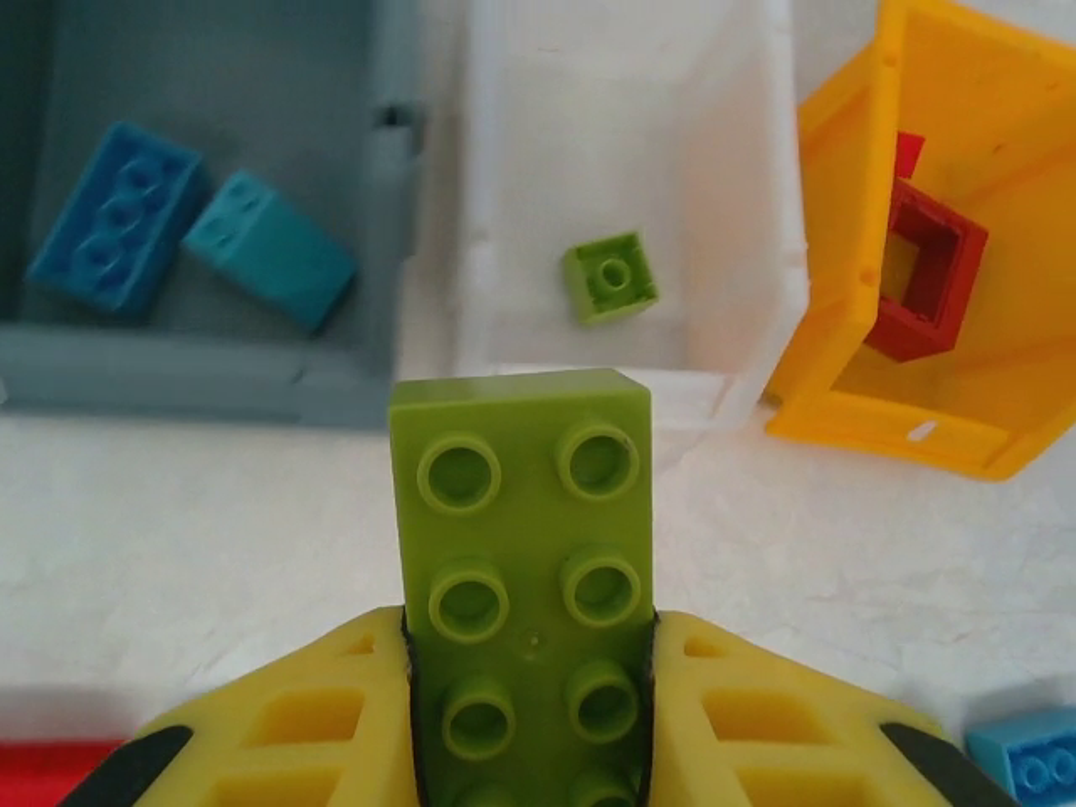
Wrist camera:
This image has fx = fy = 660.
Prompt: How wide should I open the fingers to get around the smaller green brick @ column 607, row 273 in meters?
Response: 0.035m.

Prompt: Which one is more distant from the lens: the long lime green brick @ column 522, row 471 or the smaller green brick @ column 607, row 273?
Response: The smaller green brick.

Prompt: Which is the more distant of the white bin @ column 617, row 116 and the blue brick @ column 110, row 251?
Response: The white bin.

